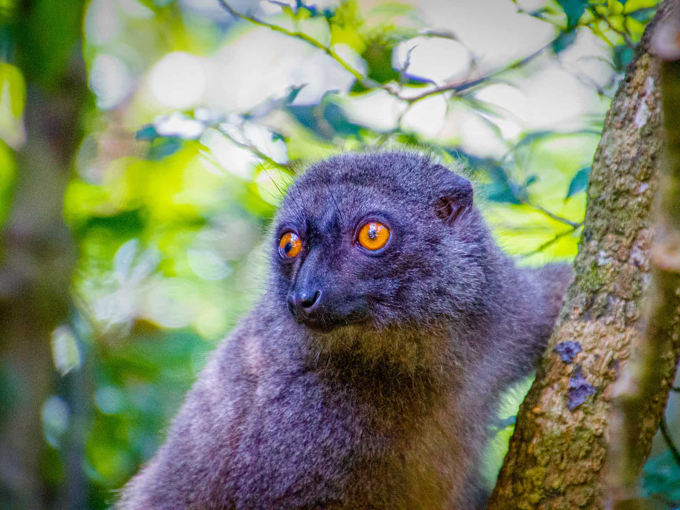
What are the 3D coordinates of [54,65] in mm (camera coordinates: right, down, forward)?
(-2136, -1416, 4574)

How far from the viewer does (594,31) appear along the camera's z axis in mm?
3811

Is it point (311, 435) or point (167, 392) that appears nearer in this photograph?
point (311, 435)

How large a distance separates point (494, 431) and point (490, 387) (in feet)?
1.10

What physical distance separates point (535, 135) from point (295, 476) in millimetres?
2723

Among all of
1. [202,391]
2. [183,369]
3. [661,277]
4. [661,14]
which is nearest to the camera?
[661,277]

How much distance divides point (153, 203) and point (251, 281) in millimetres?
3559

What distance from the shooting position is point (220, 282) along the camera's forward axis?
8.59m

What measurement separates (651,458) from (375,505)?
3046 millimetres

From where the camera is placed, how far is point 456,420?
3902 mm

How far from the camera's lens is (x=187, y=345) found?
7.41 meters

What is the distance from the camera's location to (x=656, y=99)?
2.96m

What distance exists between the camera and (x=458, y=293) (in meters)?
3.89

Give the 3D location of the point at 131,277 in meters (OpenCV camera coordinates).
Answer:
(-2.56, 0.28, 7.54)

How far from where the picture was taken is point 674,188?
1838 mm

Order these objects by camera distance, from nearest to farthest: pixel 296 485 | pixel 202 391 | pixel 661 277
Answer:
pixel 661 277 < pixel 296 485 < pixel 202 391

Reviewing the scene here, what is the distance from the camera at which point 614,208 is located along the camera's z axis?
312 centimetres

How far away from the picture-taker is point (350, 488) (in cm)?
358

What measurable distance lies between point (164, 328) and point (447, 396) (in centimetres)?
576

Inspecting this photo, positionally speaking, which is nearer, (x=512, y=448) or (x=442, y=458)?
(x=512, y=448)

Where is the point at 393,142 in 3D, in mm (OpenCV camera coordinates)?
(433, -917, 5034)

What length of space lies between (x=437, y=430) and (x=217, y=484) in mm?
1404

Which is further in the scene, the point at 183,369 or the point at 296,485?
the point at 183,369
